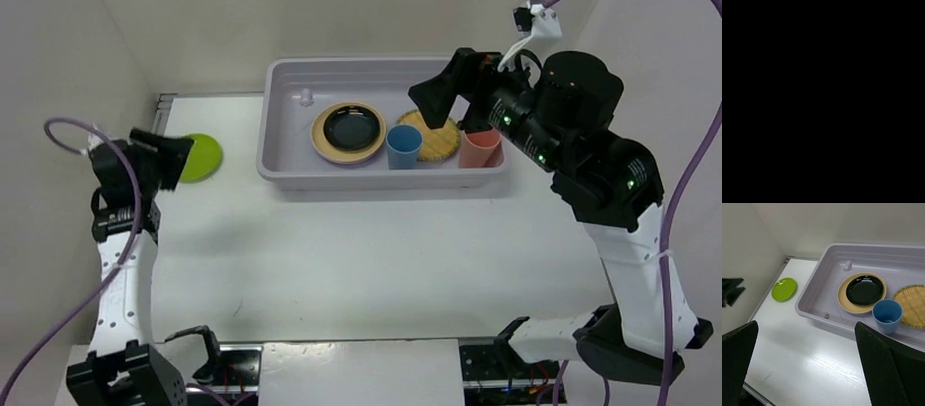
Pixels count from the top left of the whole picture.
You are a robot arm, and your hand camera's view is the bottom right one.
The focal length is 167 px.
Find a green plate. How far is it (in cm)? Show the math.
Pixel: (784, 288)
Opposite edges: (774, 299), (793, 280)
Span in pixels = sqrt((793 - 774)^2 + (299 - 280)^2) = 27 px
True span ≈ 15.1 cm
Distance from the camera = focal length * true span / span in pixels = 167 * 15.1 / 27 = 93.4 cm
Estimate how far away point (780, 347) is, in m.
0.742
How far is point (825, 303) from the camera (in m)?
0.767
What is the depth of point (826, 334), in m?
0.693
